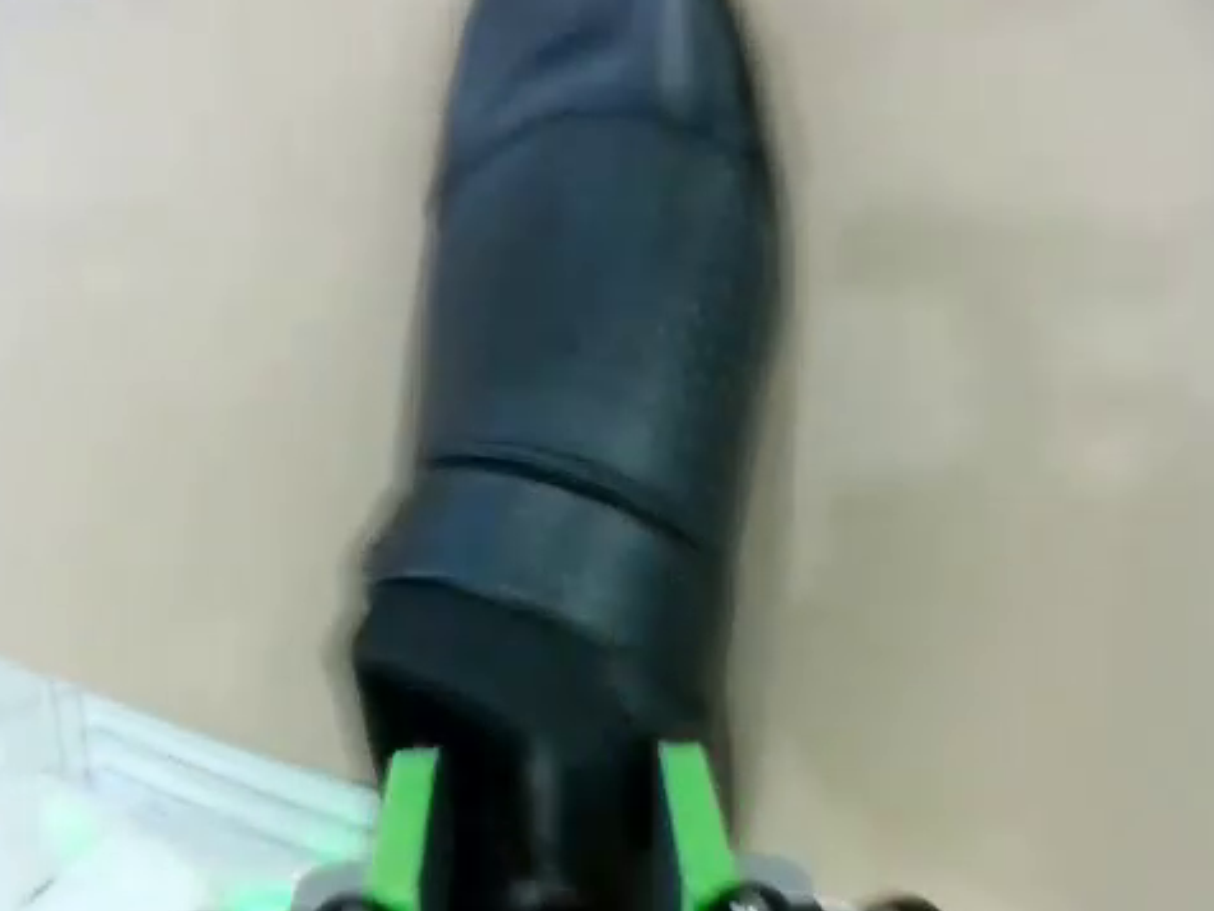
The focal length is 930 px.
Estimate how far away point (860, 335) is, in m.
0.206
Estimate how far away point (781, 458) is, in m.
0.221
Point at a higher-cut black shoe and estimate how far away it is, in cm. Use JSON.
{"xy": [539, 639], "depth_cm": 14.1}
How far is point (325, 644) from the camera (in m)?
0.289
